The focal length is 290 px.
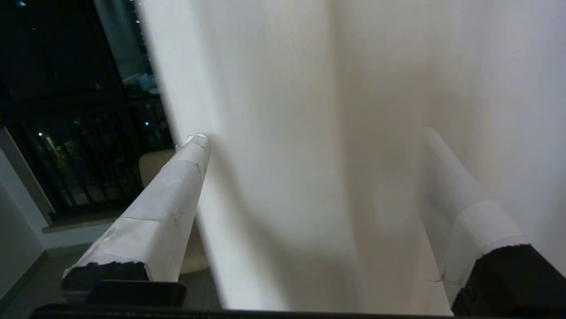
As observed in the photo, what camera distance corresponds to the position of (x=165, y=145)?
215.3cm

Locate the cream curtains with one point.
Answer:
(287, 111)
